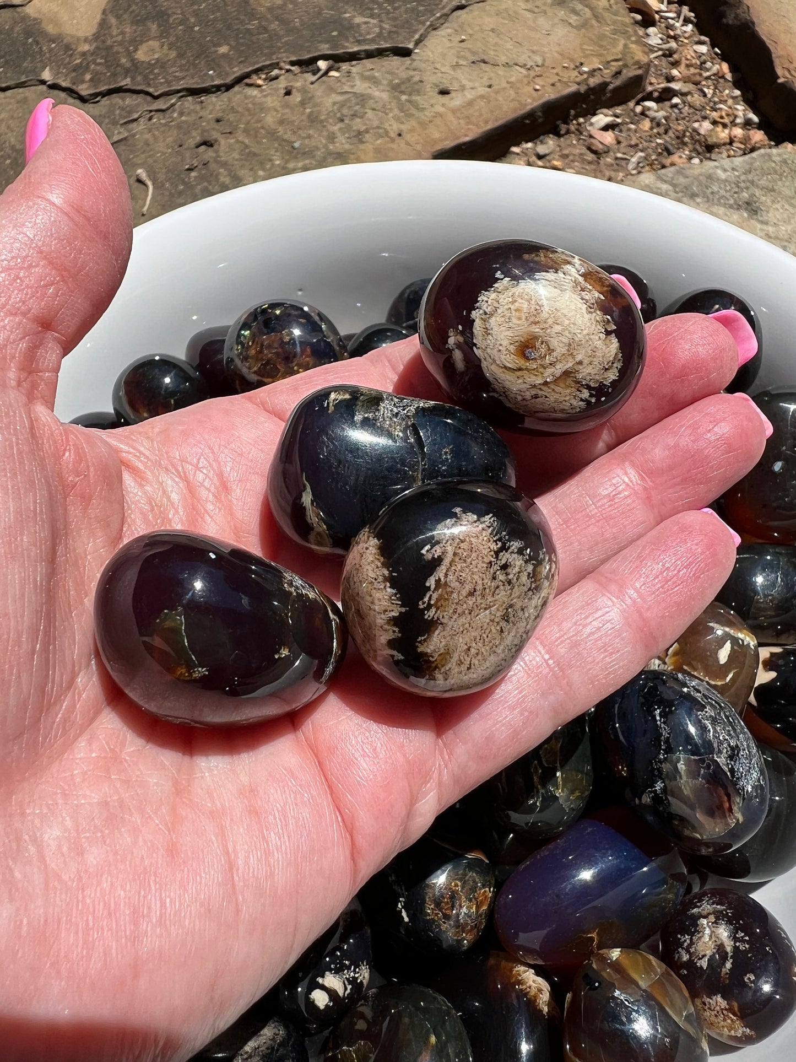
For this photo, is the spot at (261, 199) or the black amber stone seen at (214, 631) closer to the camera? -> The black amber stone seen at (214, 631)
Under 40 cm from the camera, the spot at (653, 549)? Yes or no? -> Yes
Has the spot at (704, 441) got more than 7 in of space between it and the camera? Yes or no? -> Yes
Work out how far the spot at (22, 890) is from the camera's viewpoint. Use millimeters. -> 188 mm
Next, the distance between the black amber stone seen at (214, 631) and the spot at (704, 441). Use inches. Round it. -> 4 in
